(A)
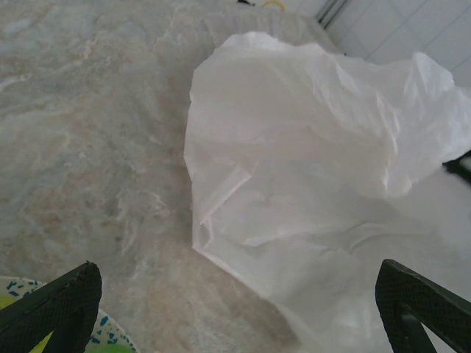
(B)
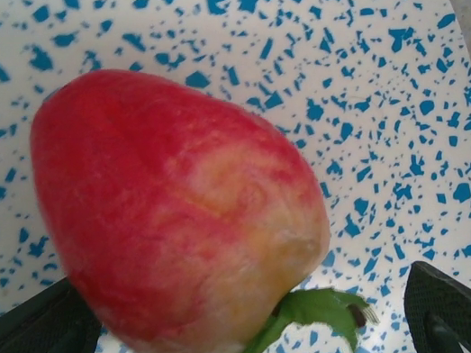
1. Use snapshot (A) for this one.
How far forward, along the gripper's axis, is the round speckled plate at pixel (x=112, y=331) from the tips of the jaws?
6 cm.
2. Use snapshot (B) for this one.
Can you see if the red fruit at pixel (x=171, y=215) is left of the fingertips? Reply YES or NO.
YES.
